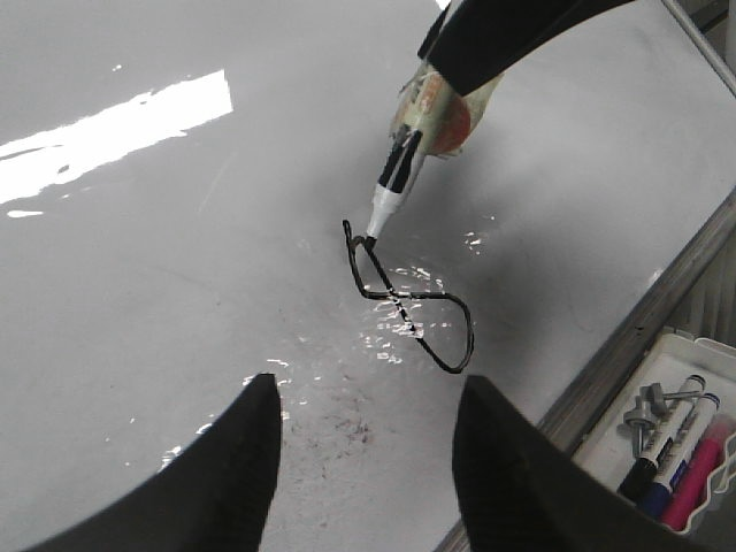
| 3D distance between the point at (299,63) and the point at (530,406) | 21.3cm |
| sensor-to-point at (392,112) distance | 32.0cm |
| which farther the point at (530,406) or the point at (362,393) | the point at (530,406) |
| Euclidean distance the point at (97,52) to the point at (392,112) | 15.0cm |
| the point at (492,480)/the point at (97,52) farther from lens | the point at (97,52) |
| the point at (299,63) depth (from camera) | 29.9cm |
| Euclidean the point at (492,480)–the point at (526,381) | 22.1cm |
